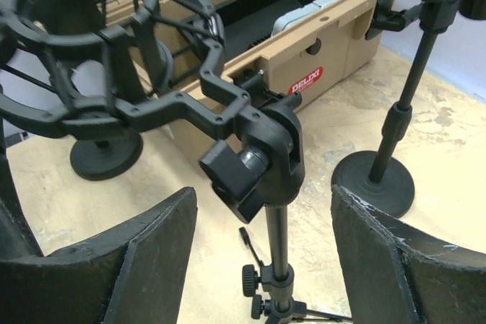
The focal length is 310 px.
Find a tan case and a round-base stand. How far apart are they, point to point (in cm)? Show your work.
Tan case: pixel (339, 24), depth ≈ 40.0 cm
Round-base stand: pixel (390, 194), depth ≈ 40.6 cm
Offset across the image ≈ 22.8 cm
Depth offset = 40.6 − 40.0 = 0.6 cm
Straight-line distance = √(offset across the image² + depth offset²) = √(22.8² + 0.6²) = 22.8 cm
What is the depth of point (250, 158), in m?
0.10
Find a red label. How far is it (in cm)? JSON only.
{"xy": [313, 76], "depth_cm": 48.4}
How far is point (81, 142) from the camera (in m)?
0.49
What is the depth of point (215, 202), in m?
0.43
